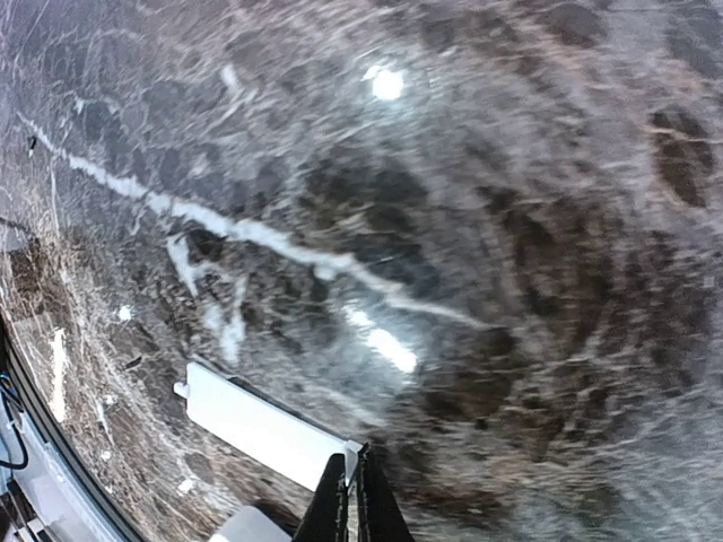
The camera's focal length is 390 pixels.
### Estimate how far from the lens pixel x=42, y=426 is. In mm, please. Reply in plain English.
The camera is 238 millimeters from pixel x=42, y=426.

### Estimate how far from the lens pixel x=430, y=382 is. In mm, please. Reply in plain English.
The camera is 83 millimeters from pixel x=430, y=382.

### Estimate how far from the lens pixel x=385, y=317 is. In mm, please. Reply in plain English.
The camera is 85 millimeters from pixel x=385, y=317.

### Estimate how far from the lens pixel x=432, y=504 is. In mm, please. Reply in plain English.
The camera is 89 millimeters from pixel x=432, y=504.

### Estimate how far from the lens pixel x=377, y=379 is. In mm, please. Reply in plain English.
The camera is 89 millimeters from pixel x=377, y=379.

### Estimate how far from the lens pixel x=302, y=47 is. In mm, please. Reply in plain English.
The camera is 82 millimeters from pixel x=302, y=47.

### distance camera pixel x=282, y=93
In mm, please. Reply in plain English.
Close to 86 millimeters.

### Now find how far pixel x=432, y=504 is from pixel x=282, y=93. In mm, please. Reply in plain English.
roughly 112 millimeters

